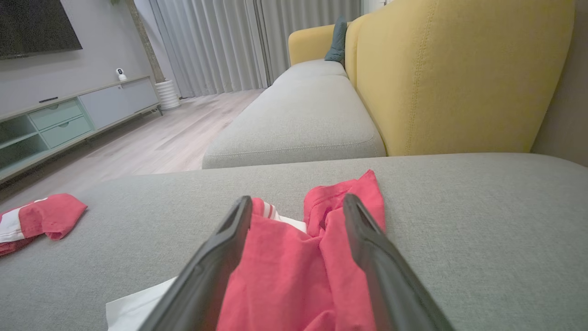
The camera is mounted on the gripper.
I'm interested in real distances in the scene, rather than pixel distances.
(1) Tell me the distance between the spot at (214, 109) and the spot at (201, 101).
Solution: About 79 centimetres.
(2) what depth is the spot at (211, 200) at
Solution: About 38 centimetres.
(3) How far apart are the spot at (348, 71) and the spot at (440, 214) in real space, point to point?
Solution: About 178 centimetres.
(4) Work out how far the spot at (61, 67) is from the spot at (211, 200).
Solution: About 297 centimetres.
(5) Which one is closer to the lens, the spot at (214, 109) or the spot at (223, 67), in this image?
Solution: The spot at (214, 109).
